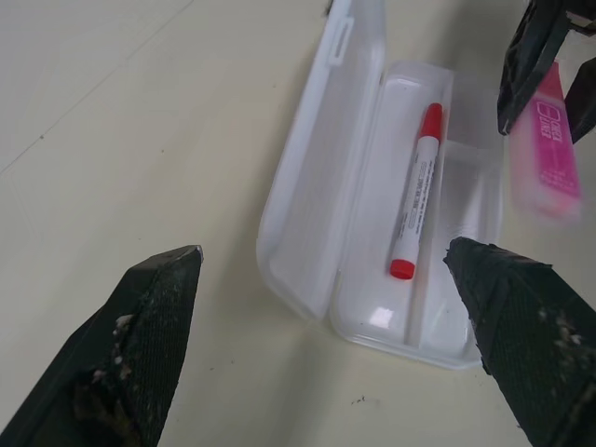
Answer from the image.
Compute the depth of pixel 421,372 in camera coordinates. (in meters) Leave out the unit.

0.195

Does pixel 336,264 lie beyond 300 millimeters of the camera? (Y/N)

N.

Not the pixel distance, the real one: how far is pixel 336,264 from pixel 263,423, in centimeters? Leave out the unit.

9.1

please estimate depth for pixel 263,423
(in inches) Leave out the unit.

7.2

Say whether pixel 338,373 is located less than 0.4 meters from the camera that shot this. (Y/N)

Y.

